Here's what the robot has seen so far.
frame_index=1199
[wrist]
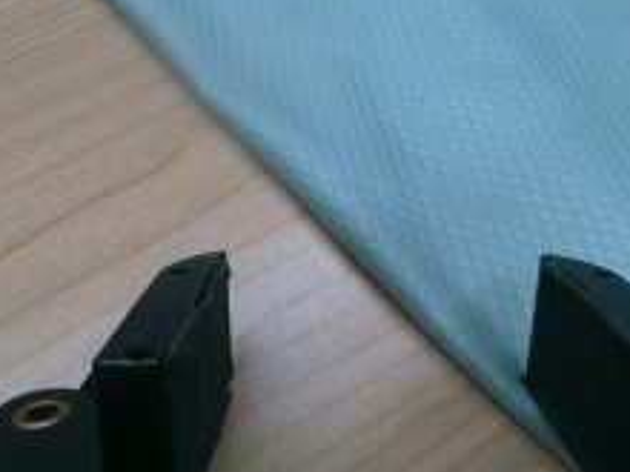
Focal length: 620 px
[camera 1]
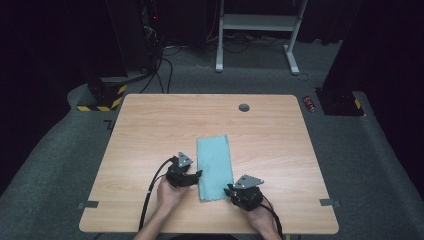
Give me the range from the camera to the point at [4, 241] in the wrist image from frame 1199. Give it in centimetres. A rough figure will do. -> Close to 12 centimetres.
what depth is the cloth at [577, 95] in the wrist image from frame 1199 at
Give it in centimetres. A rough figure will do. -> Roughly 14 centimetres from the viewpoint.
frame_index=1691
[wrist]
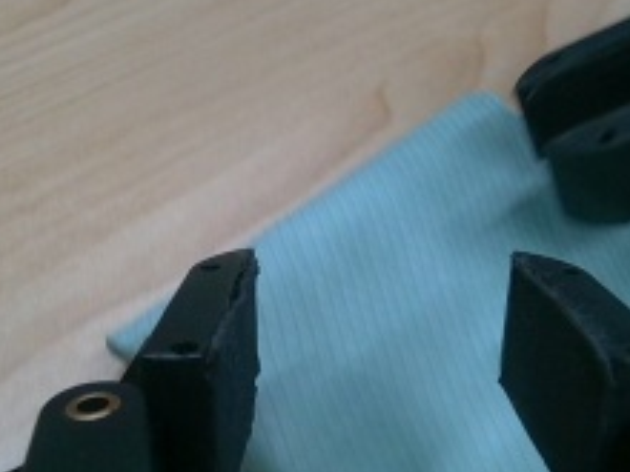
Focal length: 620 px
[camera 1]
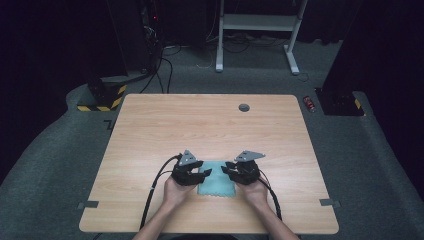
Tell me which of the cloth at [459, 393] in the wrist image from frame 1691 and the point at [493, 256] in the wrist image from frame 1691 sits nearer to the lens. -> The cloth at [459, 393] in the wrist image from frame 1691, I think.
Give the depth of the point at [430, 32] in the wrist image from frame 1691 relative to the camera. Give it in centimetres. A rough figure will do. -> Roughly 22 centimetres from the viewpoint.
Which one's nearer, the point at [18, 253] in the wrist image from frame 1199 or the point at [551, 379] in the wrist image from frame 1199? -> The point at [551, 379] in the wrist image from frame 1199 is nearer.
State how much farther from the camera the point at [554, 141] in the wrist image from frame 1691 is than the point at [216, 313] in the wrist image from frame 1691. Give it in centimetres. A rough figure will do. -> Roughly 5 centimetres farther from the camera.
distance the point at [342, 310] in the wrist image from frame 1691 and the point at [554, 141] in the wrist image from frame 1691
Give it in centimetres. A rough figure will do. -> Estimated: 6 centimetres.
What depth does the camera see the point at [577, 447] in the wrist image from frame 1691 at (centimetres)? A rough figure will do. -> 7 centimetres or so.
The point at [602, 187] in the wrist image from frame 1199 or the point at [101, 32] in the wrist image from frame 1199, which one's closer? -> Going with the point at [602, 187] in the wrist image from frame 1199.
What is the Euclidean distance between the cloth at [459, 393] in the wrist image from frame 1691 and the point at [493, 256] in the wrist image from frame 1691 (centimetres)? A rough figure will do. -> ~5 centimetres
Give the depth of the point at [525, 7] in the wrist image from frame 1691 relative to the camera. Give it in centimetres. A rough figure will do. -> 24 centimetres from the camera.
